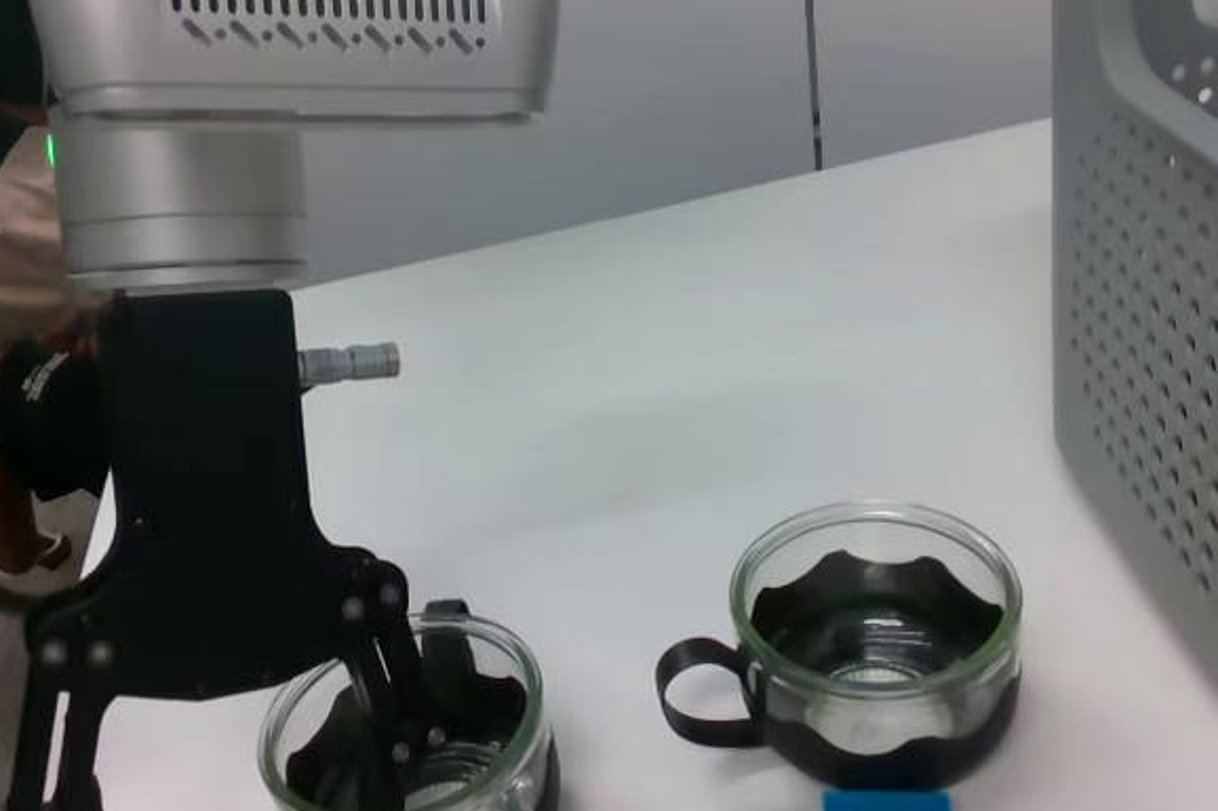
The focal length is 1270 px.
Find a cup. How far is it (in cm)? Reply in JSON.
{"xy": [873, 664], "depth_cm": 37.8}
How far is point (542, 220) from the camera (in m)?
0.80
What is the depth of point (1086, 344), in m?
0.39
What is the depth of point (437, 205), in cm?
79.0
